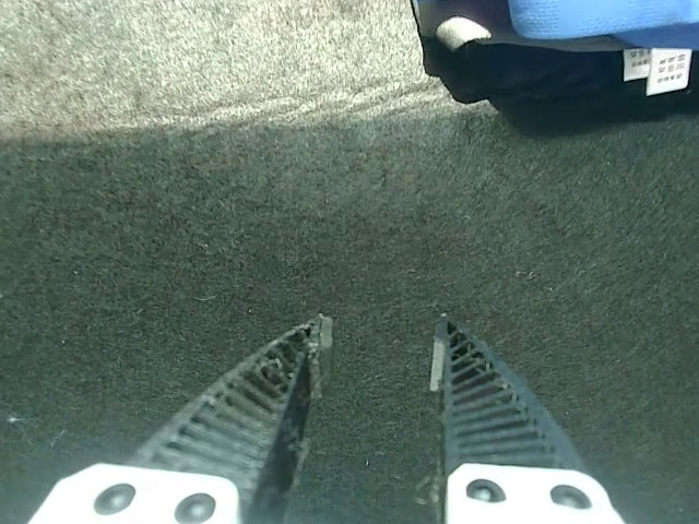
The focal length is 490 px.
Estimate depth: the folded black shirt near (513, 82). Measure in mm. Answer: Approx. 214 millimeters.
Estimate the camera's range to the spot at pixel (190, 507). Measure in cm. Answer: Approx. 7.5 centimeters.
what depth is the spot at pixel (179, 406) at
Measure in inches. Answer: Approx. 9.2 inches.
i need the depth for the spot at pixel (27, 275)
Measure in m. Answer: Approx. 0.231 meters.
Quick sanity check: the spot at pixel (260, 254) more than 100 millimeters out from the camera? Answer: Yes.
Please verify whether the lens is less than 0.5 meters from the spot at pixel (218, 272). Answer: Yes.
